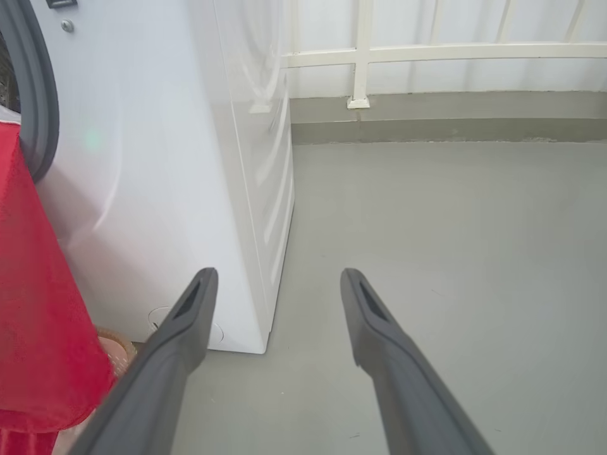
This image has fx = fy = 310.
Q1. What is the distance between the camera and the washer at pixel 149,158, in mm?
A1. 255

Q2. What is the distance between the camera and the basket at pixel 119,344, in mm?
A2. 338

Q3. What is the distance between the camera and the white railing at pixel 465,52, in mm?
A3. 998

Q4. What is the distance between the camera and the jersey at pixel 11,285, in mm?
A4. 241

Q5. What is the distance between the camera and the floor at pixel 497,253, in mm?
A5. 641

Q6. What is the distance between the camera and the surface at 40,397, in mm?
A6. 266

